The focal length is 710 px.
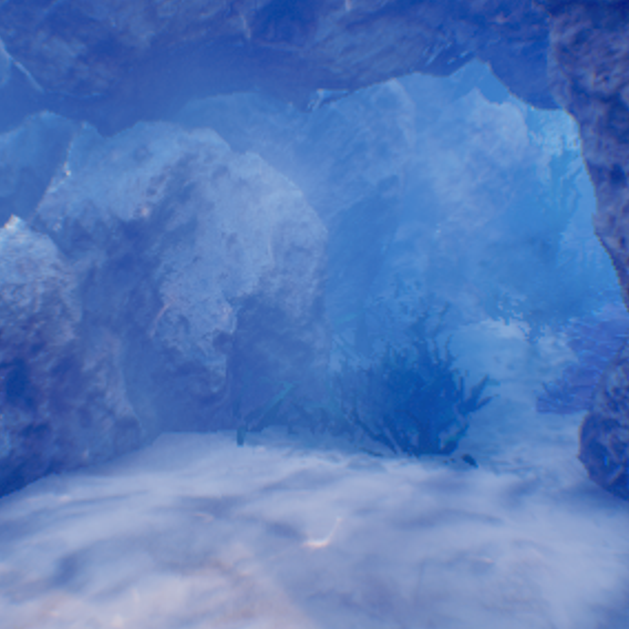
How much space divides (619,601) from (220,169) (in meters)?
6.41

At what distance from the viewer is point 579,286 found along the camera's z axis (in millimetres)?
14874

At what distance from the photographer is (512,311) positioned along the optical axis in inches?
570

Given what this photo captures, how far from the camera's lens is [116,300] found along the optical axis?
832 centimetres

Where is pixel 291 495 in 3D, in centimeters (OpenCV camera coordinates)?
(-25, 163, 652)

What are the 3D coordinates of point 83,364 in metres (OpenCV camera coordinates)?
(-2.60, 0.55, 7.68)

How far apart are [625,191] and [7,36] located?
21.2ft

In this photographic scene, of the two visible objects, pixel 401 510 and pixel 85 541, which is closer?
pixel 85 541

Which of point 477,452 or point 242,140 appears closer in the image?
point 477,452

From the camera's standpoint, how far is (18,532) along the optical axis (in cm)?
584

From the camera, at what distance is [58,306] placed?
7347 mm

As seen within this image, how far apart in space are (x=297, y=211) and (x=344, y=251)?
2662mm

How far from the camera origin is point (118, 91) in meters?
7.98

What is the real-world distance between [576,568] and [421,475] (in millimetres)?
1925

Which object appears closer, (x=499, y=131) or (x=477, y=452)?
(x=477, y=452)

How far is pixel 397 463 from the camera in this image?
25.6 ft

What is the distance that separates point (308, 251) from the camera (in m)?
9.96

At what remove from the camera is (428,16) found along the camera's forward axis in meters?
8.07

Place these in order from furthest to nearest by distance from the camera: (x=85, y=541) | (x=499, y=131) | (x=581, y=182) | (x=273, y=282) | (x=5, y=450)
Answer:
(x=581, y=182), (x=499, y=131), (x=273, y=282), (x=5, y=450), (x=85, y=541)

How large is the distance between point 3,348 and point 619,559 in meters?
5.74

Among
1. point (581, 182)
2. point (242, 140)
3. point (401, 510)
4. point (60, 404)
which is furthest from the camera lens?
point (581, 182)

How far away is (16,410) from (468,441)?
17.6 ft

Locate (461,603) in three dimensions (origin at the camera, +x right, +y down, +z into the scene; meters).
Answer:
(0.95, 1.93, 4.96)
